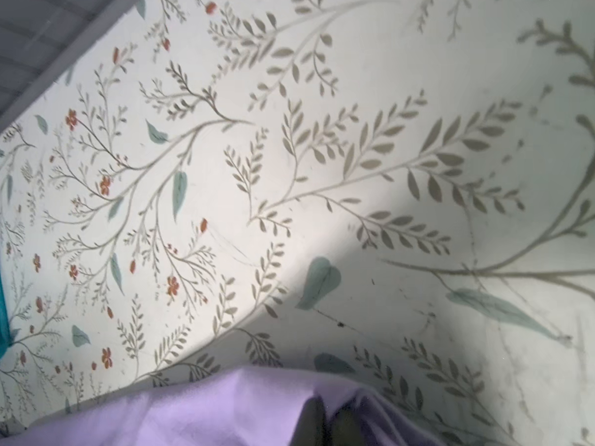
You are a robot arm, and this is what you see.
the spot at column 443, row 122 camera depth: 132 mm
the spot at column 63, row 110 depth estimate: 316 mm
farther target (the spot at column 418, row 188, the spot at column 153, row 311): The spot at column 153, row 311
